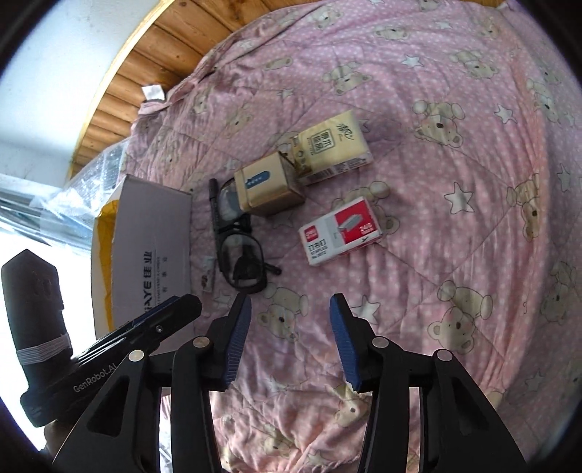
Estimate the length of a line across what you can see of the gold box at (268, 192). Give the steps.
True span ≈ 5.7 cm
Opposite edges: (256, 160), (277, 213)
Span in the image = √((277 − 256)² + (213 − 160)²) = 57 px
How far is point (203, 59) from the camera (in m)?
0.33
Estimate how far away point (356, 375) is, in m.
0.07
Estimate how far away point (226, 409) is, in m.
0.24
